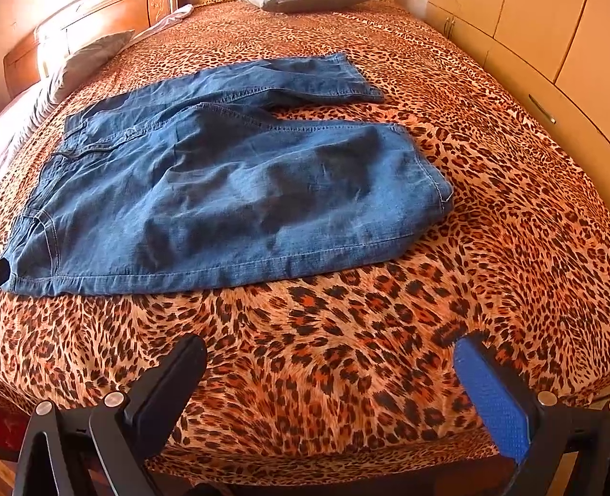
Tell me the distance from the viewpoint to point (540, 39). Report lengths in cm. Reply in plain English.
About 52.4cm from the camera.
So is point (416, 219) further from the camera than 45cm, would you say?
No.
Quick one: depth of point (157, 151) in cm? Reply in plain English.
Maybe 34.0cm.
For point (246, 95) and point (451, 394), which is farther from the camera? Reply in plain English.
Point (246, 95) sits farther back.
